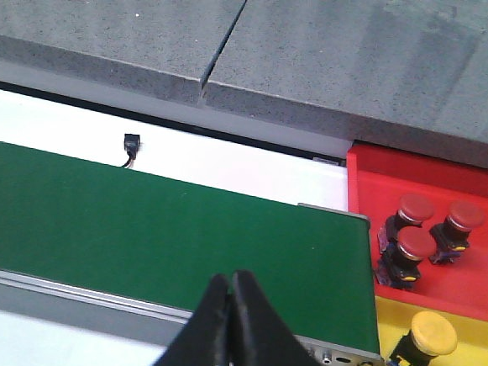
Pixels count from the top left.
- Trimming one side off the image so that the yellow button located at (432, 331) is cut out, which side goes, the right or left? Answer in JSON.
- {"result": "right"}
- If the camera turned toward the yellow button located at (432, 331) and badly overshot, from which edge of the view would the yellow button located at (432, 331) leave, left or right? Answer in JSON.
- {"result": "left"}
